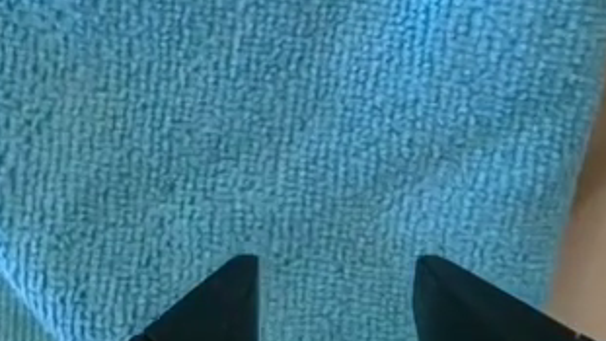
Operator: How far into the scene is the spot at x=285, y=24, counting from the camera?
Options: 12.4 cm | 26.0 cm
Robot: 12.4 cm
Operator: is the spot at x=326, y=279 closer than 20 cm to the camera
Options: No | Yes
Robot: Yes
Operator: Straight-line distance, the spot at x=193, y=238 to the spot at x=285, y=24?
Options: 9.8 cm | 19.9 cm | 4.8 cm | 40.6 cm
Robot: 4.8 cm
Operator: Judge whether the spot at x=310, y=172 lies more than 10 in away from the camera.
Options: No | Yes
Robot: No
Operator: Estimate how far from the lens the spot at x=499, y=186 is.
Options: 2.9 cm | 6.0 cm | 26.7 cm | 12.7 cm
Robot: 12.7 cm
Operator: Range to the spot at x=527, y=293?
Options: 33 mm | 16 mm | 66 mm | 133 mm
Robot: 133 mm
